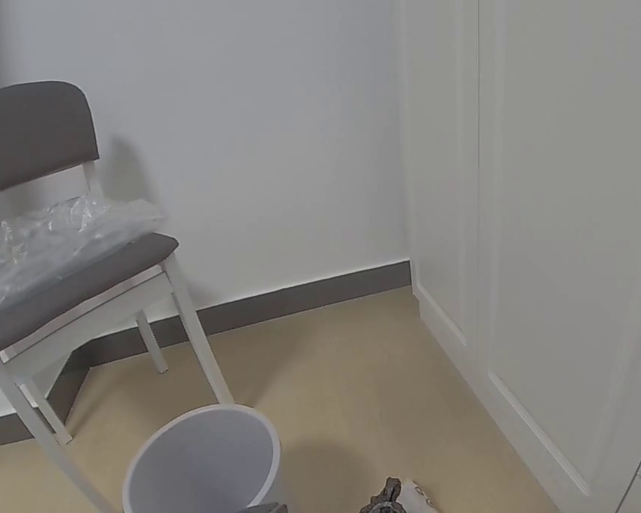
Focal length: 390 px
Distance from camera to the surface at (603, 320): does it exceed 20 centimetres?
Yep
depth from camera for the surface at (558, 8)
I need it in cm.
31.4
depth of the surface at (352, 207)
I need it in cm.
117.8
